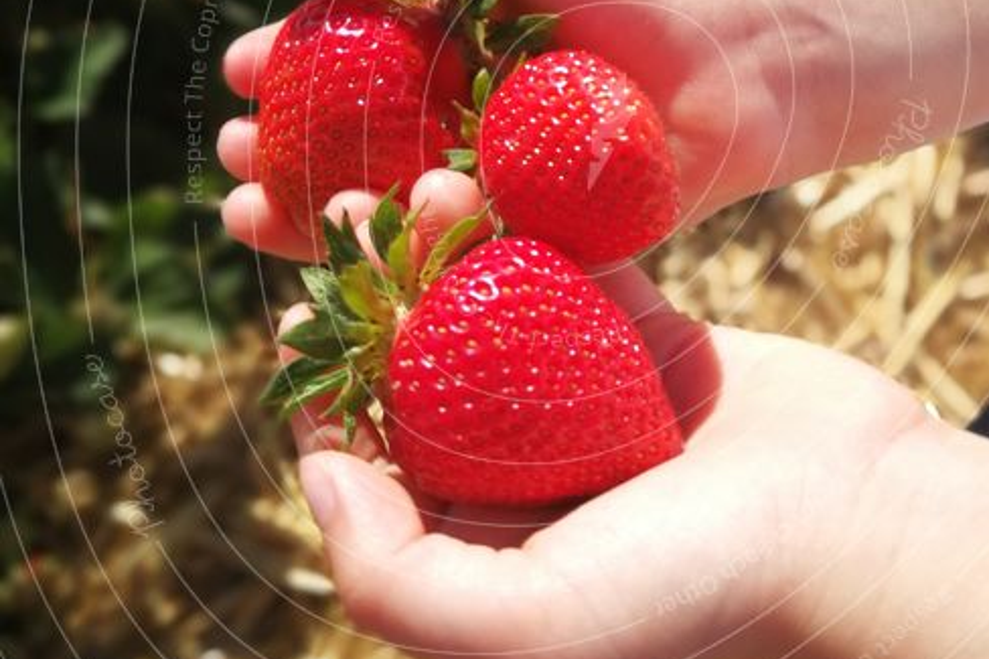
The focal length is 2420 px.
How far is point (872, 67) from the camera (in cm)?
40.5
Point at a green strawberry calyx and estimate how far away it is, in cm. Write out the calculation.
Pixel: (357, 311)
Edges: (288, 414), (416, 211)
Size in pixels = sqrt((416 - 288)**2 + (414 - 211)**2) = 240 px
True size ~ 3.6 cm
Depth = focal length * true size / size in pixels = 2420 * 3.6 / 240 = 36.3 cm
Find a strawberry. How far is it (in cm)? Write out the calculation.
Pixel: (483, 368)
Edges: (313, 299), (677, 445)
Size in pixels = sqrt((677 - 313)**2 + (445 - 299)**2) = 392 px
True size ~ 5.8 cm
Depth = focal length * true size / size in pixels = 2420 * 5.8 / 392 = 35.8 cm
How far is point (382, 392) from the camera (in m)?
0.364
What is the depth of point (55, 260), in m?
0.517
